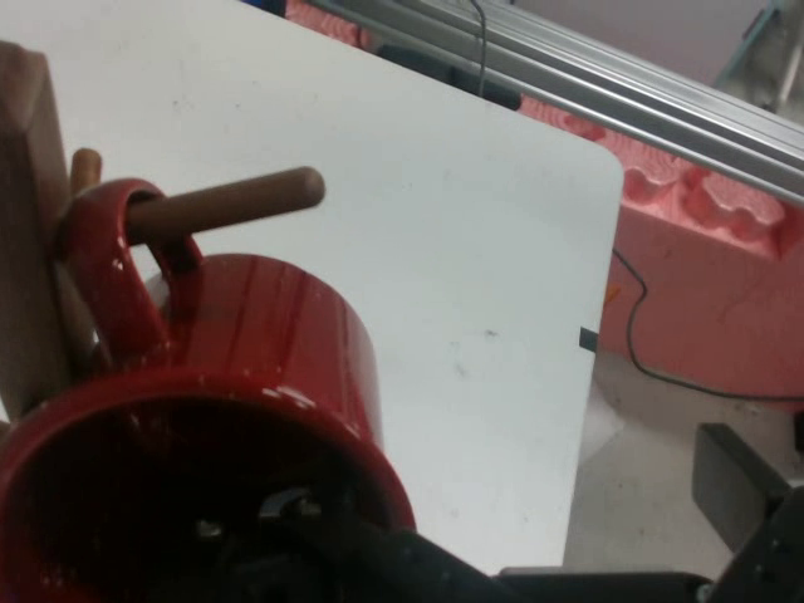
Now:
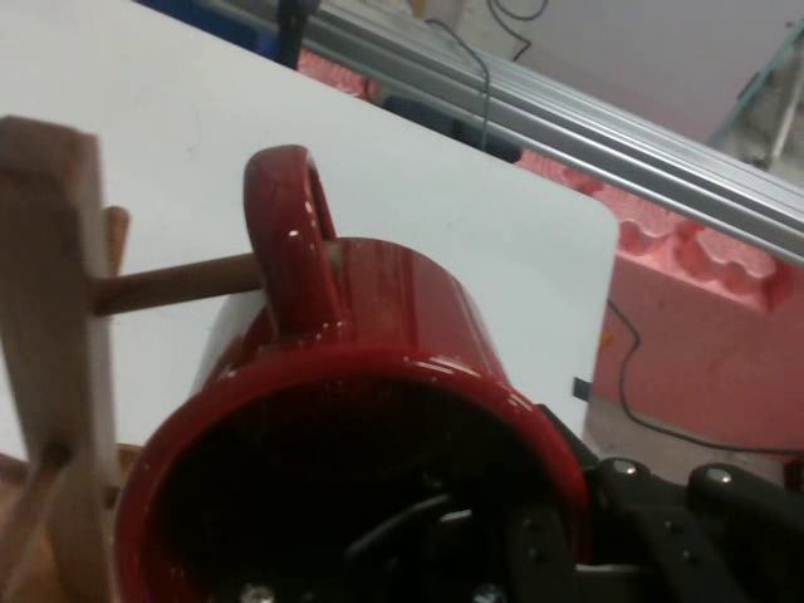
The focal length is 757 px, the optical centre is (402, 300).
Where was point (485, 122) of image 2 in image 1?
[482, 69]
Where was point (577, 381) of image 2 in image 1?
[584, 331]
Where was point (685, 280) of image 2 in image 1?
[692, 229]
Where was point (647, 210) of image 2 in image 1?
[652, 157]
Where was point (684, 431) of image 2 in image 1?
[692, 382]
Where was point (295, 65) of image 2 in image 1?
[284, 15]
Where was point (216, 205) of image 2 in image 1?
[206, 161]
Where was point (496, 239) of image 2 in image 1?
[498, 188]
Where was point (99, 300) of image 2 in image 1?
[62, 242]
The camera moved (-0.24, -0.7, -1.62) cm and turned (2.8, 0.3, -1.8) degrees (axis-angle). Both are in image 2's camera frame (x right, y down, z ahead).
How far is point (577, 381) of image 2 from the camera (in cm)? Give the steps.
Match in image 1: (584, 331)
Lens distortion: small
With the camera's turn undone = (584, 331) rotated by (-2.8, -0.3, 1.8) degrees = (579, 374)
Disparity in y = 374 - 381 = -7 px, too small to triangulate
Depth by eye ≈ 57.0 cm
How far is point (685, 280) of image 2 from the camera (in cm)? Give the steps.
Match in image 1: (692, 229)
Lens distortion: small
With the camera's turn undone = (692, 229) rotated by (-2.8, -0.3, 1.8) degrees = (688, 275)
Disparity in y = 275 - 280 = -5 px, too small to triangulate
Depth by eye ≈ 104.5 cm
